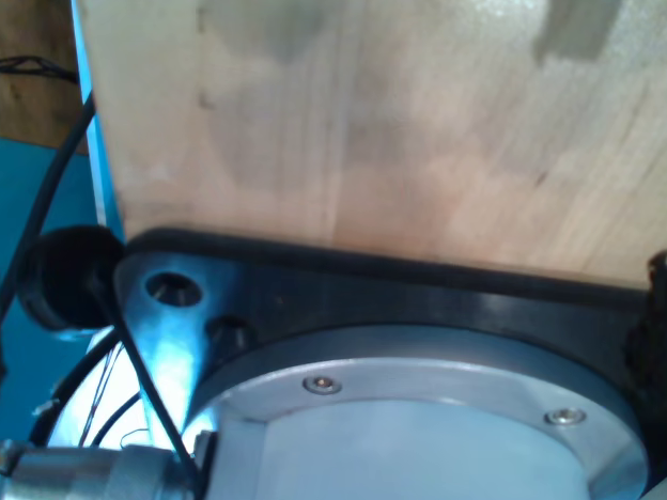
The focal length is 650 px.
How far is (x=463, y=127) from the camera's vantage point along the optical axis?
0.360 ft

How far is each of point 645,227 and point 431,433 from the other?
5.8cm

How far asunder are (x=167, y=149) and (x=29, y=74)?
1079mm

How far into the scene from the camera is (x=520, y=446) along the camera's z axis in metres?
0.139

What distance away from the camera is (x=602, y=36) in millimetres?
97

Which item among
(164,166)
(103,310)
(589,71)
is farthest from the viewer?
(103,310)

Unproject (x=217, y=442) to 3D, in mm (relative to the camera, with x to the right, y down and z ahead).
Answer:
(-27, 44, 150)

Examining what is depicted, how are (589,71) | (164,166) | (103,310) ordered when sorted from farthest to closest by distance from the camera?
(103,310) > (164,166) > (589,71)

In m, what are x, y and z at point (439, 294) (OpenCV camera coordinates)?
(0.022, 0.009, 0.133)

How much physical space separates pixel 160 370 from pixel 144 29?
9.2 cm

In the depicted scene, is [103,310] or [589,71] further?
[103,310]

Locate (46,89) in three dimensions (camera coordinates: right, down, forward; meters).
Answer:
(-0.477, -0.267, 1.090)

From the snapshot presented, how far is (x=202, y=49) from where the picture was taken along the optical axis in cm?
10.3

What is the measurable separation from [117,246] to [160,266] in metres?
0.023

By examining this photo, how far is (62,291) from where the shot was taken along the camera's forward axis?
13.3 cm

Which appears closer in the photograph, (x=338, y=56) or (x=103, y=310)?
(x=338, y=56)

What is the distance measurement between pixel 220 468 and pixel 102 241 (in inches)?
2.28

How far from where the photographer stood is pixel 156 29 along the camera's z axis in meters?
0.101

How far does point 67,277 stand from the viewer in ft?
0.464

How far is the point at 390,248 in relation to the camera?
13.3 cm

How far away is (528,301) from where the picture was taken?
5.22 inches

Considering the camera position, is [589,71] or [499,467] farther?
[499,467]
